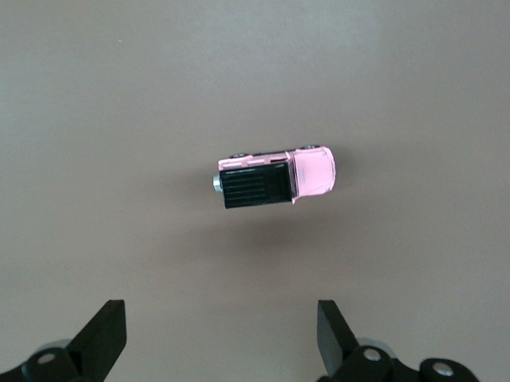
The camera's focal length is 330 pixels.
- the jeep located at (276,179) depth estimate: 0.34 m.
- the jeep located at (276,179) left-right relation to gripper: Right.
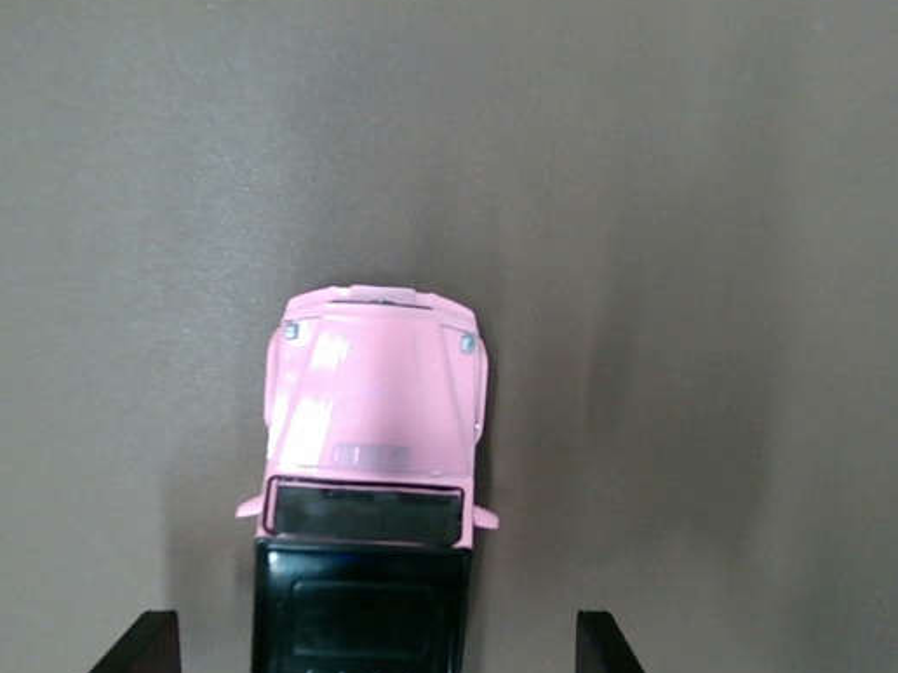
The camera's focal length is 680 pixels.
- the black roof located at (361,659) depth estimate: 0.14 m.
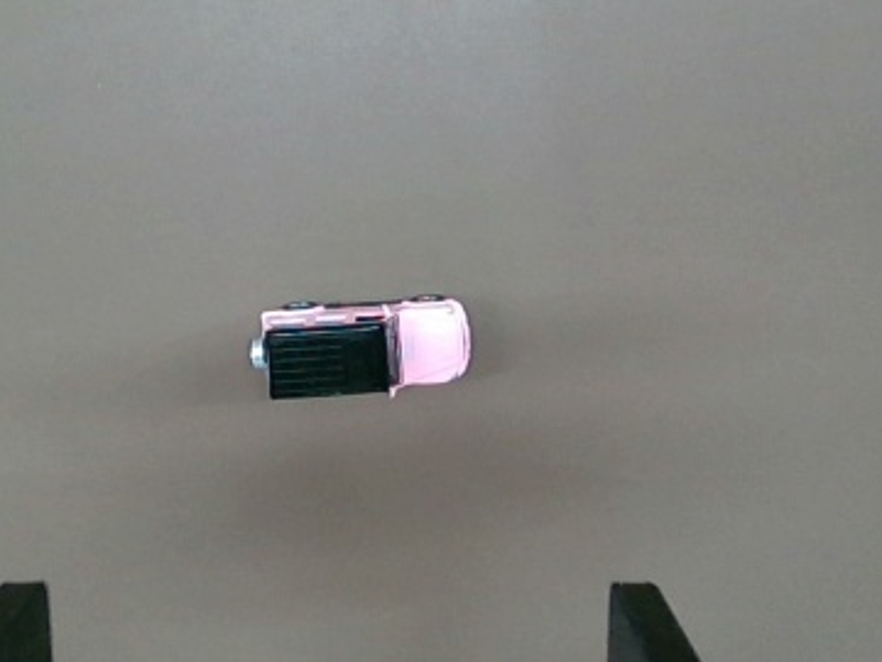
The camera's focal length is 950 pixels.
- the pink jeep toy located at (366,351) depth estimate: 0.56 m.
